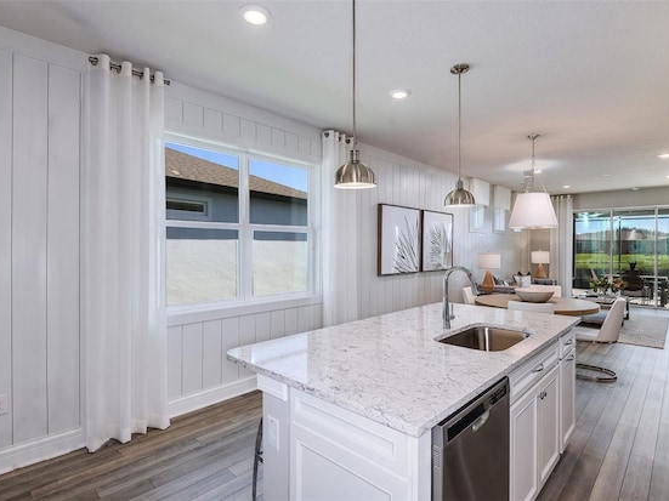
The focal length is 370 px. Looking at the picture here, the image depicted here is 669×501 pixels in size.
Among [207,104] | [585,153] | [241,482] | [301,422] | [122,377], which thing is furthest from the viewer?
[585,153]

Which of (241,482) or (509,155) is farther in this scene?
(509,155)

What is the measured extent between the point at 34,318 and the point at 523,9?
3.37m

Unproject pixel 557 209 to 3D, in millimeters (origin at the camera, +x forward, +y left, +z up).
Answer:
(8628, -5307, 978)

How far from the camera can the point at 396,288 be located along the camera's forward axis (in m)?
5.08

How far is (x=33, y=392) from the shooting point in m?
2.44

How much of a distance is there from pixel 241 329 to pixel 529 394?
2455mm

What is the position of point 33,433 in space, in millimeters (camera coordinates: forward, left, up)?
(2434, 1869, -1142)

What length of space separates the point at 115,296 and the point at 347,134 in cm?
281

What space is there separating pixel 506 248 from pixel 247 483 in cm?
776

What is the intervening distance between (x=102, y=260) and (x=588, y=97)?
390 cm

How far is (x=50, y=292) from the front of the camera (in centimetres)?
249

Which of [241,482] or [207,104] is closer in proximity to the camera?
[241,482]

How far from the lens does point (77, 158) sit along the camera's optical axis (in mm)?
2580

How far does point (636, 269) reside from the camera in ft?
26.1

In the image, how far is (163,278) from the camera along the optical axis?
9.26 feet

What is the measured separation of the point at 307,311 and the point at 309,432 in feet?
8.46

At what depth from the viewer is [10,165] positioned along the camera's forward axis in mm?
2352

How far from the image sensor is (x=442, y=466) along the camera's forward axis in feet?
3.74

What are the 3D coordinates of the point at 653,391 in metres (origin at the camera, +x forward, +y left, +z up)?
(3.36, -2.99, -1.32)

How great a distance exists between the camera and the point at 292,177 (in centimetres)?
398

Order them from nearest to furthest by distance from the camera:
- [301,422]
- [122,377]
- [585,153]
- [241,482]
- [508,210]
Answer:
[301,422] < [241,482] < [122,377] < [585,153] < [508,210]
